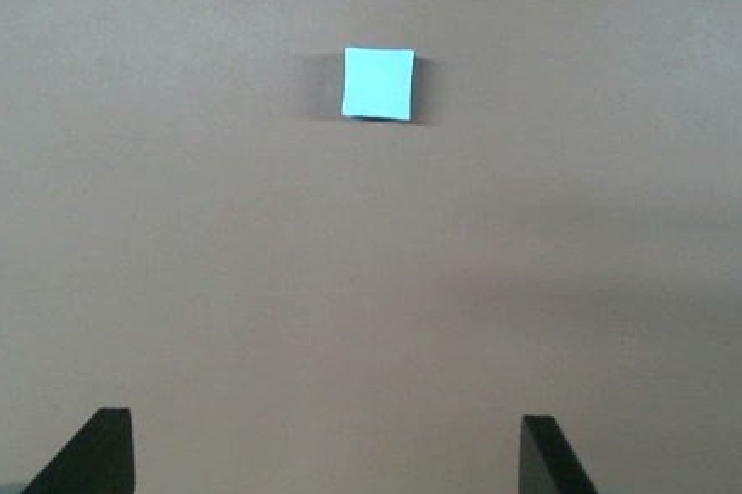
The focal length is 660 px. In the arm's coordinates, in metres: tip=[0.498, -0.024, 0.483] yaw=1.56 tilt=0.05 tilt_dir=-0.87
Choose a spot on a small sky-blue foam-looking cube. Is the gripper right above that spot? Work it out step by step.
Small sky-blue foam-looking cube: pixel (376, 73)
Spot straight below the gripper: (378, 206)
Error right in the picture ≈ 0.002 m
Error up in the picture ≈ 0.124 m
Picture right, in the arm's axes = (cos(yaw), sin(yaw)) = (cos(1.56), sin(1.56)) = (0.011, 1.000)
Picture up, in the arm's axes = (-sin(yaw), cos(yaw)) = (-1.000, 0.011)
Move = error right × picture right + error up × picture up = 0.002 × (0.011, 1.000) + 0.124 × (-1.000, 0.011) = (-0.124, 0.003) m
New position = tip + move = (0.498, -0.024) + (-0.124, 0.003) = (0.374, -0.021) m
Distance to move = √((-0.124)² + 0.003²) = 0.124 m
Lined up (within 0.02 m)? 0.124 ≥ 0.02, so no
